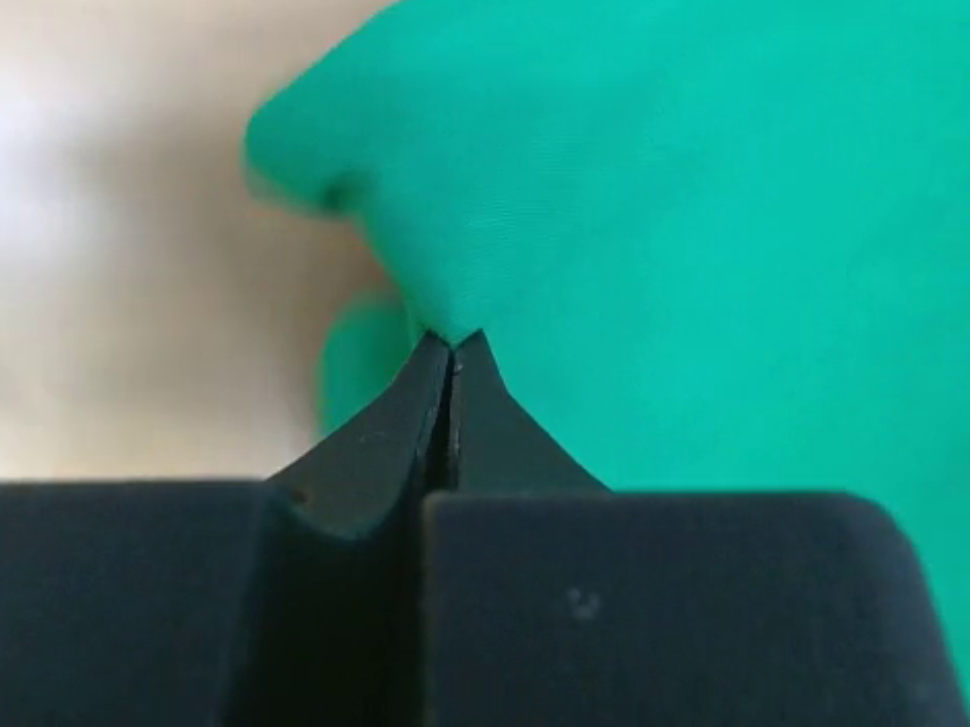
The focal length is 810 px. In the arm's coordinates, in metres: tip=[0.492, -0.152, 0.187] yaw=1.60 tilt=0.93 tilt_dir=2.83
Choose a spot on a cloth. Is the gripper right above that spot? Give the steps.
Cloth: pixel (779, 213)
Where the gripper would land: (288, 277)
Error right in the picture ~ 0.228 m
Error up in the picture ~ 0.023 m
Picture right, in the arm's axes = (cos(yaw), sin(yaw)) = (cos(1.60), sin(1.60)) = (-0.029, 1.000)
Picture up, in the arm's axes = (-sin(yaw), cos(yaw)) = (-1.000, -0.029)
Move = error right * picture right + error up * picture up = 0.228 * (-0.029, 1.000) + 0.023 * (-1.000, -0.029) = (-0.030, 0.227) m
New position = tip + move = (0.492, -0.152) + (-0.030, 0.227) = (0.462, 0.075) m
Length of the move = sqrt((-0.030)**2 + 0.227**2) = 0.229 m
Lined up (within 0.02 m)? 0.229 >= 0.02, so no
